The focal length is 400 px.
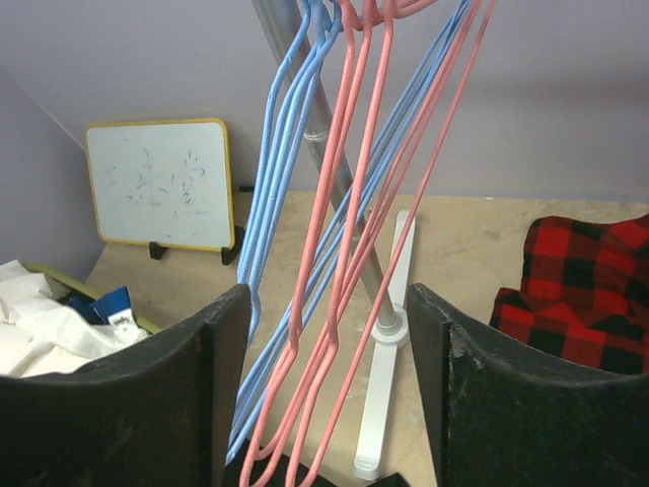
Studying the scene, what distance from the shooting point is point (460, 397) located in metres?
0.08

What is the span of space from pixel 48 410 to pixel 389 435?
0.50 m

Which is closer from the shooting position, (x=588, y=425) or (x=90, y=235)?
(x=588, y=425)

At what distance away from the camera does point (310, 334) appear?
22.84 inches

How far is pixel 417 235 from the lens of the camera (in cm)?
62.2

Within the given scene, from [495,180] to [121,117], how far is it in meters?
0.62

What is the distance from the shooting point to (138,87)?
59.7cm

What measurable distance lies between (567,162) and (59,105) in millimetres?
807

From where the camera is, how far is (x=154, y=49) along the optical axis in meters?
0.53

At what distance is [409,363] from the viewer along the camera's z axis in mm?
527

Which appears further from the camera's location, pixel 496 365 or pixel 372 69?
pixel 372 69

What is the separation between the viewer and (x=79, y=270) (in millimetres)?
772

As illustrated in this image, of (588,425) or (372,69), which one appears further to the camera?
(372,69)

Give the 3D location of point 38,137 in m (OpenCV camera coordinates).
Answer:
(-0.504, -0.191, 0.675)

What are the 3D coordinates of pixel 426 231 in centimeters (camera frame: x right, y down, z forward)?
(14.8, -2.7, 62.2)

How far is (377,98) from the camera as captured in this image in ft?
0.58

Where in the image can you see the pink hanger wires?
(305, 259)

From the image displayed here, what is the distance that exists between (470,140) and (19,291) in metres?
0.63
